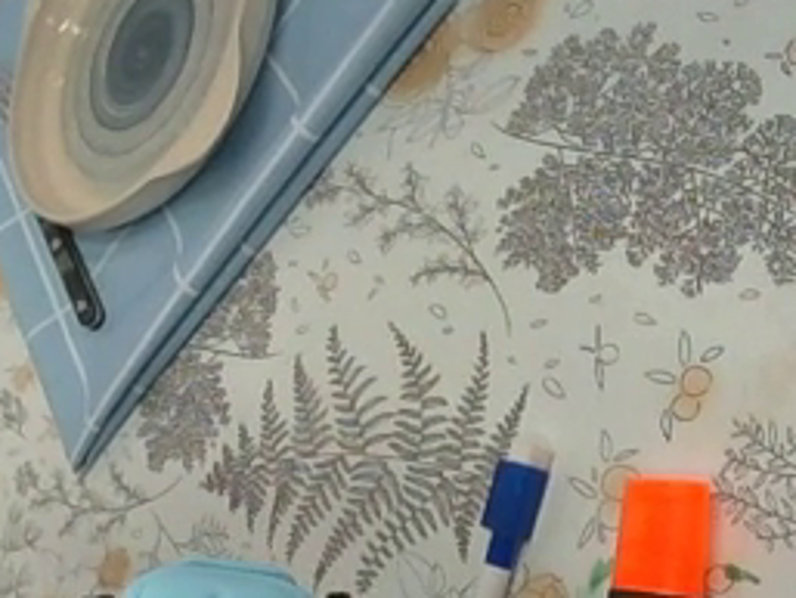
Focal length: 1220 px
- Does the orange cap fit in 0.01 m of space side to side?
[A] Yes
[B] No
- [B]
